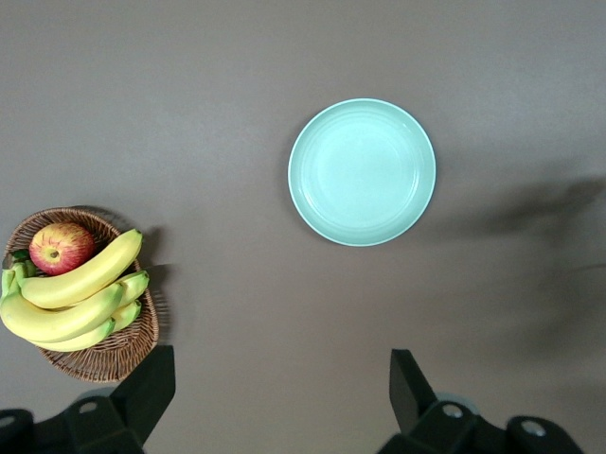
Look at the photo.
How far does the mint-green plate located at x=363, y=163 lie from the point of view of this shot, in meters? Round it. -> ~0.51m.
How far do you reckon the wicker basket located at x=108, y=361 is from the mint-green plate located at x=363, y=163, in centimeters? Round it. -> ~50cm.
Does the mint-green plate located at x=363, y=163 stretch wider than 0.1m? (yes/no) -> Yes.
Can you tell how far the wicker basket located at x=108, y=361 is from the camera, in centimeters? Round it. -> ~58cm.
